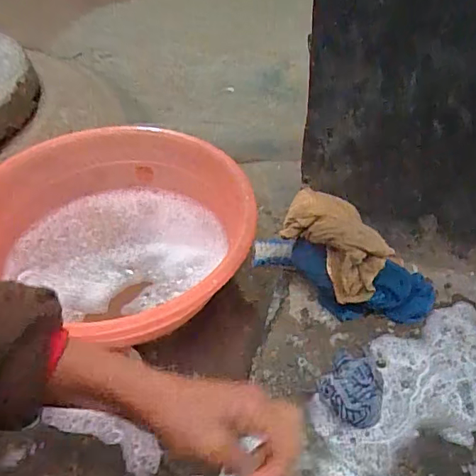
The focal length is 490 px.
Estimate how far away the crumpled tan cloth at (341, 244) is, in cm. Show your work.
Edges: (292, 200), (374, 291)
True span ≈ 15.9 cm
Span in pixels = √((374 − 292)² + (291 − 200)²) = 122 px
Distance from the camera = focal length × true span ÷ span in pixels = 490 × 15.9 ÷ 122 = 63.9 cm
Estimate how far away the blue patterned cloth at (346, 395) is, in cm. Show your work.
Edges: (350, 354), (351, 426)
True span ≈ 8.1 cm
Span in pixels = √((351 − 350)² + (426 − 354)²) = 72 px
Distance from the camera = focal length × true span ÷ span in pixels = 490 × 8.1 ÷ 72 = 55.1 cm
